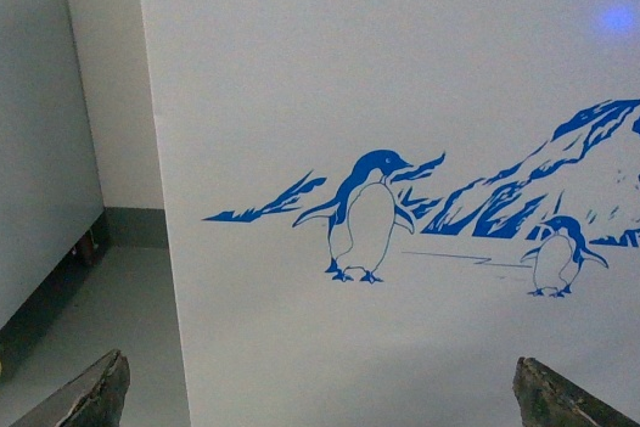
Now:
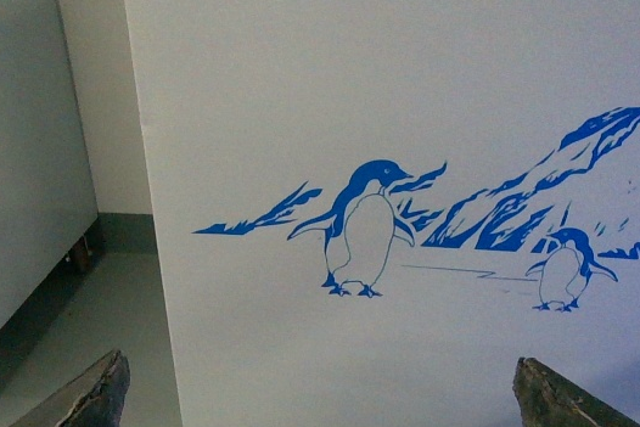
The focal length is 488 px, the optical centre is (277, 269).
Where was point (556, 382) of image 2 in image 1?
on the gripper
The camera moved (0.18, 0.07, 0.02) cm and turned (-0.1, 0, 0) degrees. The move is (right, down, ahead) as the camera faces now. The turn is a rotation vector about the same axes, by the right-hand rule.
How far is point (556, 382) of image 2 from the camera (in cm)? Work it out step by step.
In image 1: it moves with the camera, so can't triangulate
Estimated depth ≈ 8.8 cm
